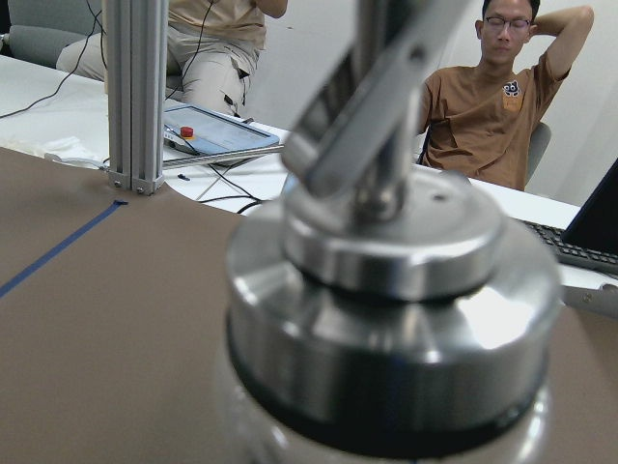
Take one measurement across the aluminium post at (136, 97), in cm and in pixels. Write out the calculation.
Real size ≈ 6.7 cm
Edge pixels: (108, 97), (164, 97)
Size in pixels = 164 - 108 = 56 px
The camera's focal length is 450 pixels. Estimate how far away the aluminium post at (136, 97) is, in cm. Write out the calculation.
Depth = focal length * real size / size in pixels = 450 * 6.7 / 56 = 53.8 cm
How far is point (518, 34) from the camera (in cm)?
145.2
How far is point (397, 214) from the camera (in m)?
0.193
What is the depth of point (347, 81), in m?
0.159
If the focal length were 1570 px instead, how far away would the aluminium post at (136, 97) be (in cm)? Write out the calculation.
Depth = focal length * real size / size in pixels = 1570 * 6.7 / 56 = 187.8 cm
